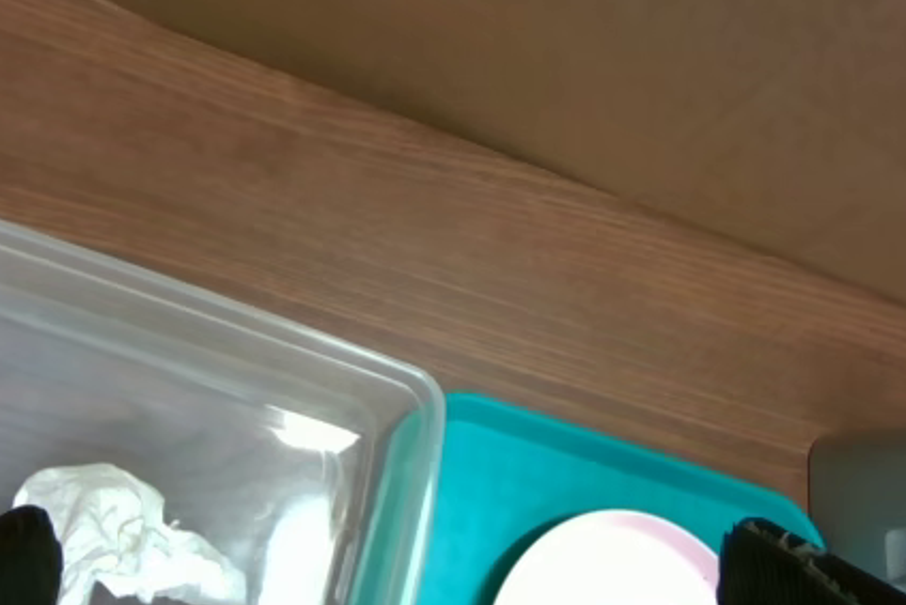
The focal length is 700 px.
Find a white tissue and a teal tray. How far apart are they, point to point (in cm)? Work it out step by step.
White tissue: pixel (127, 552), depth ≈ 31.4 cm
Teal tray: pixel (535, 471), depth ≈ 43.1 cm
Gap across the image ≈ 20.9 cm
Depth gap = 43.1 - 31.4 = 11.7 cm
Straight-line distance = √(gap across the image² + depth gap²) = √(20.9² + 11.7²) = 24.0 cm
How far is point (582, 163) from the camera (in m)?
0.51
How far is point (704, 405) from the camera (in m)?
0.49
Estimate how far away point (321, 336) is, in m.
0.32
